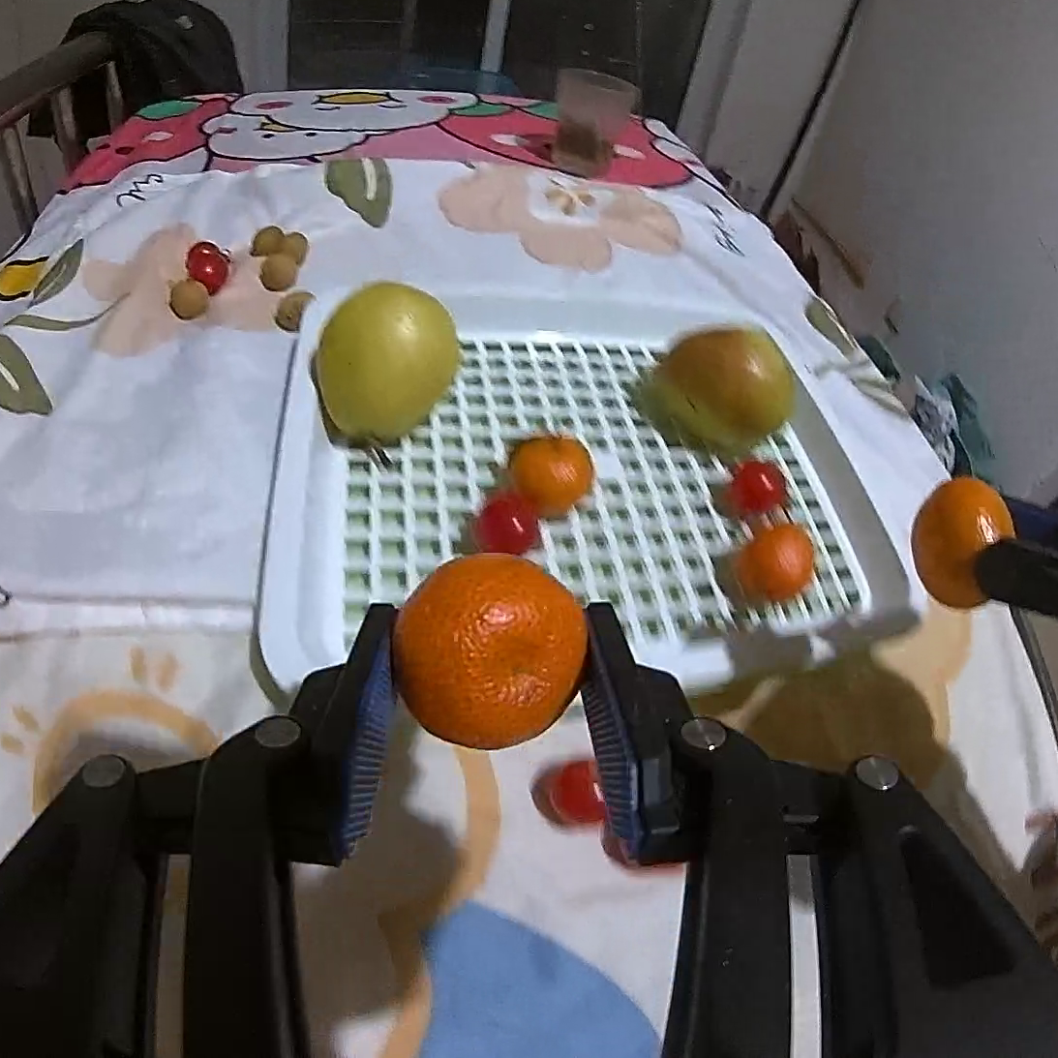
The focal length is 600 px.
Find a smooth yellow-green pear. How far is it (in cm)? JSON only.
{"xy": [386, 361], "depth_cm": 26.0}
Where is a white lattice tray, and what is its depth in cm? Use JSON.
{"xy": [353, 531], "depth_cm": 26.0}
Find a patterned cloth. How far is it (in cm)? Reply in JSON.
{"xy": [37, 487], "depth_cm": 25.1}
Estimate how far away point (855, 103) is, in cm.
146.6
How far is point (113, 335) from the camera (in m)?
0.321
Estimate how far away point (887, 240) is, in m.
1.462
